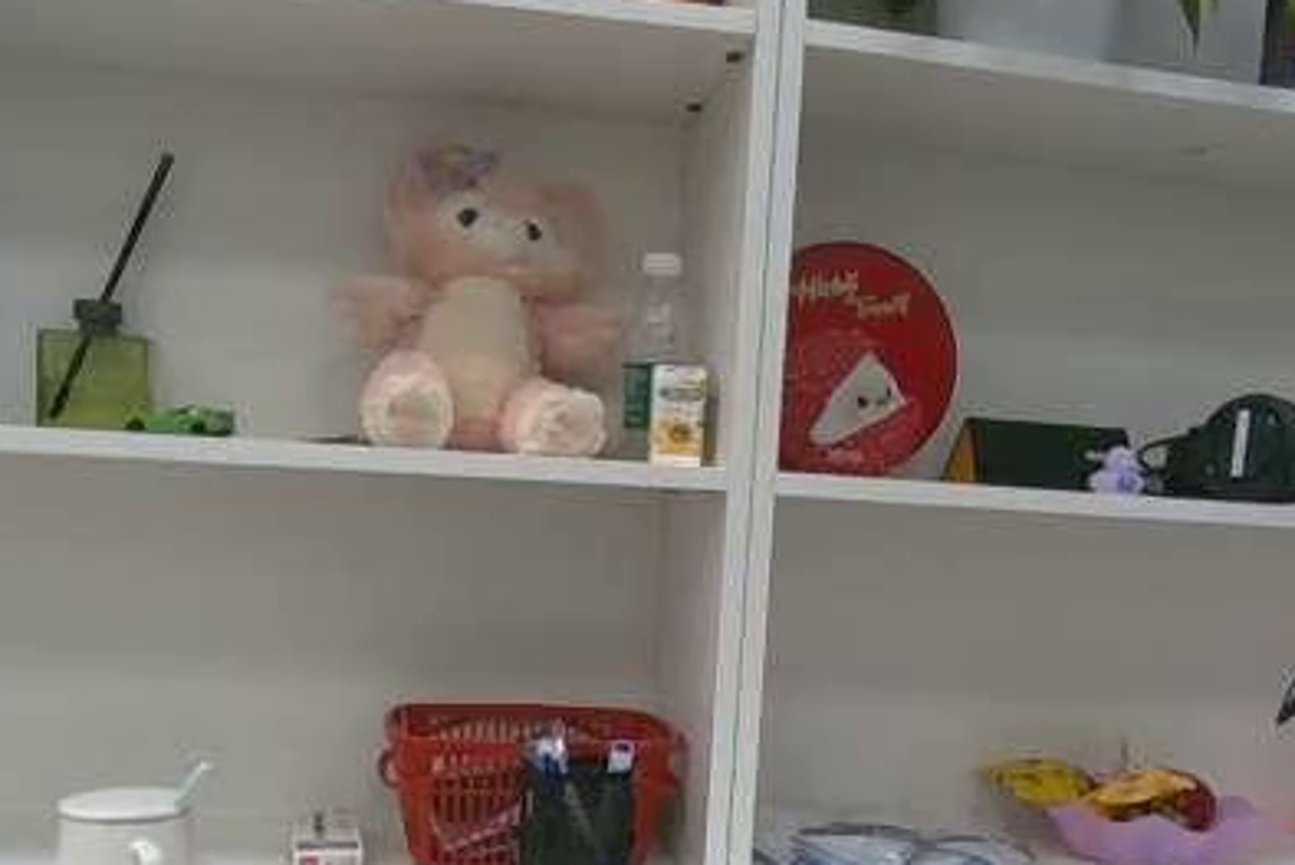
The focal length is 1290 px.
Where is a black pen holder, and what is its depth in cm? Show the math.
Position in the image: (570, 850)
Edges: (520, 835), (629, 842)
Size in the image = sqrt((629 - 520)^2 + (842 - 835)^2) = 109 px
Physical size ≈ 8.4 cm
Depth = focal length * physical size / size in the image = 1290 * 8.4 / 109 = 99.4 cm
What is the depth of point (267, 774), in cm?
119.9
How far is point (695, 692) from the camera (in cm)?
109.6
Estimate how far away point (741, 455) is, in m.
1.006
